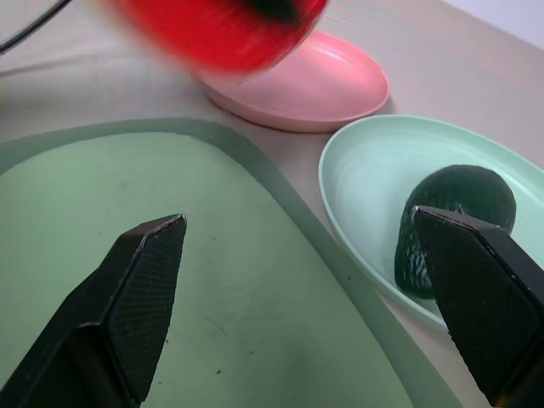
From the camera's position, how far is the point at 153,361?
7.5 cm

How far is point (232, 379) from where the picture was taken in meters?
0.138

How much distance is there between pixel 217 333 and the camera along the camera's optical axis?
0.150 m

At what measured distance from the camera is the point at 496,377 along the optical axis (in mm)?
66

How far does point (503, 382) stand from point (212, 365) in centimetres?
10.8

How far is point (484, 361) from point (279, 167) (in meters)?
0.175

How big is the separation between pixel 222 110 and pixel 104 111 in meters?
0.088

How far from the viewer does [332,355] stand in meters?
0.150

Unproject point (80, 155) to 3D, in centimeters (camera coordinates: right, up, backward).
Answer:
(-11.5, 2.9, -20.5)

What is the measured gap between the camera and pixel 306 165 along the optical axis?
0.235 m

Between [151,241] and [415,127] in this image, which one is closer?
[151,241]

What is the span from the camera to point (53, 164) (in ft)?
0.646

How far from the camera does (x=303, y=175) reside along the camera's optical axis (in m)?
0.228

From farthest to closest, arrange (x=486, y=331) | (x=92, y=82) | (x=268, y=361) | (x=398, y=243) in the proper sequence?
(x=92, y=82) → (x=398, y=243) → (x=268, y=361) → (x=486, y=331)

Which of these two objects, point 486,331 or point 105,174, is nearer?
point 486,331

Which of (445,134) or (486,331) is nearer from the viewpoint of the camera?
(486,331)

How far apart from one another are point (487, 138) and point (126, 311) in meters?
0.296

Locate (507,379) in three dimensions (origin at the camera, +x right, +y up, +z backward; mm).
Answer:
(46, -34, -64)

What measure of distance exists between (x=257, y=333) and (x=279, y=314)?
1.4cm

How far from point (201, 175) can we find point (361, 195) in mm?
104

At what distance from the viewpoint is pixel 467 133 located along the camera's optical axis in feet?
0.888

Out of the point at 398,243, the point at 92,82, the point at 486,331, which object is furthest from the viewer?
the point at 92,82

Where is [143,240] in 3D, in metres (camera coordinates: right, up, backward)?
(-0.028, -0.008, -0.074)
